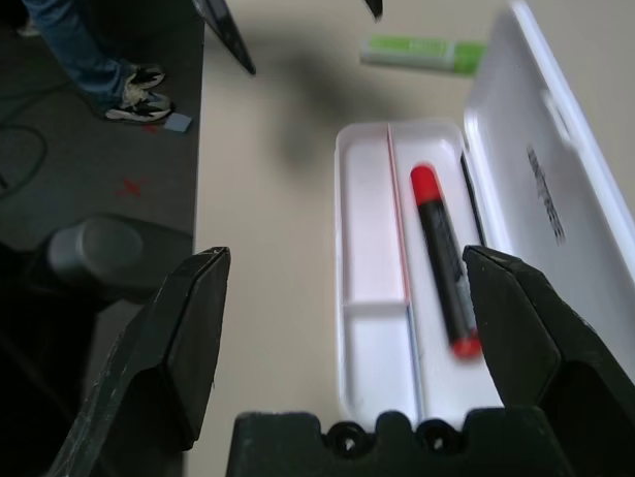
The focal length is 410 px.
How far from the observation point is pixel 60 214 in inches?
48.29

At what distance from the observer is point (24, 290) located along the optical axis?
37.6 cm

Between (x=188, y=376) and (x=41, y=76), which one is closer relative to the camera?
(x=188, y=376)

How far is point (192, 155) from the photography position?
1.30m

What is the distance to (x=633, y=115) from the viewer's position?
0.934 ft

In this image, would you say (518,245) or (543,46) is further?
(518,245)

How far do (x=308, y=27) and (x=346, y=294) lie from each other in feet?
0.89

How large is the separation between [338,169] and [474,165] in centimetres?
8.8

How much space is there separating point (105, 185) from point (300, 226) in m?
1.22

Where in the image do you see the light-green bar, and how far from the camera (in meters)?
[423,52], 0.333 meters

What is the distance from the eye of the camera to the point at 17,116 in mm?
1497

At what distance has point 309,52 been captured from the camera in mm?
356

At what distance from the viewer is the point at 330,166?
28.5cm

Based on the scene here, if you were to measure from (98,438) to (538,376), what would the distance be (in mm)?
81

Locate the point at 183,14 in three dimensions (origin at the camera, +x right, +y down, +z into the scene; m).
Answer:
(-0.591, -0.985, 1.769)

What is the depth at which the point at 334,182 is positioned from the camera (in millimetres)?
278

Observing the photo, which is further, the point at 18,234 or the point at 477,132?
the point at 18,234

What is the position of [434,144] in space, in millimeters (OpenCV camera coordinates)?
(82, -66, 284)
